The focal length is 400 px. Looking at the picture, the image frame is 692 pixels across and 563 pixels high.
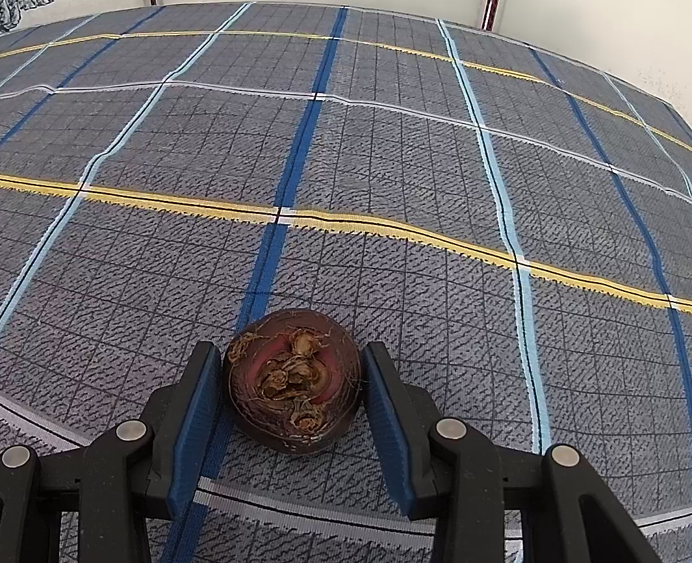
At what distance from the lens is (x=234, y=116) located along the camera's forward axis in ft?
0.682

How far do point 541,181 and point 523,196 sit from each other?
2.4cm

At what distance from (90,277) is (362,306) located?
0.108m

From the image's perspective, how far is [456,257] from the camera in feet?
0.533

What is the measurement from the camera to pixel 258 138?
19.6cm

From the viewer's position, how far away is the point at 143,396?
0.376ft

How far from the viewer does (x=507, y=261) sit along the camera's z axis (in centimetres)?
16.5

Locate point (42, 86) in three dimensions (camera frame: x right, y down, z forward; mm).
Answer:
(-244, -158, 227)

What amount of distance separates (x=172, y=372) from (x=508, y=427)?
115mm

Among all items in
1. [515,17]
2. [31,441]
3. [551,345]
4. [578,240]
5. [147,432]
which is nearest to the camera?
[147,432]

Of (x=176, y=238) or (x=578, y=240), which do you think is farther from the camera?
(x=578, y=240)

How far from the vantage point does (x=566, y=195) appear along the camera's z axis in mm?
200

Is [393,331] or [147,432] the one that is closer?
[147,432]

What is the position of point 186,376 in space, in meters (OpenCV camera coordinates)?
(-0.039, 0.024, 0.092)

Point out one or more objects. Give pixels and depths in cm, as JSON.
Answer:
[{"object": "dark brown bulb-like fruit", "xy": [294, 399], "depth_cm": 9.8}]

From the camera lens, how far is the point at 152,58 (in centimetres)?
25.4

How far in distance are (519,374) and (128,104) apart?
0.263 m

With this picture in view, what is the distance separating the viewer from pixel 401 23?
33.5 centimetres
